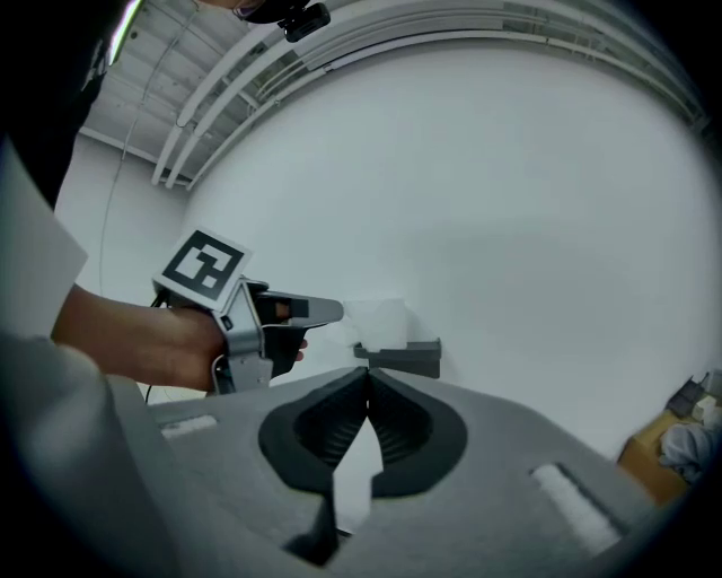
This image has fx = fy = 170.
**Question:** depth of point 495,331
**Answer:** About 0.306 metres.

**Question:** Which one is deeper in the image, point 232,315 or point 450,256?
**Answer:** Point 450,256.

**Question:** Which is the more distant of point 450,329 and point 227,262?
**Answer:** Point 450,329.

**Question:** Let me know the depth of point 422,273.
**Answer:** About 0.379 metres.

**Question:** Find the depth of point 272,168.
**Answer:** About 0.667 metres.

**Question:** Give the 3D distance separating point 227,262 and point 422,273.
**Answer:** About 0.361 metres.

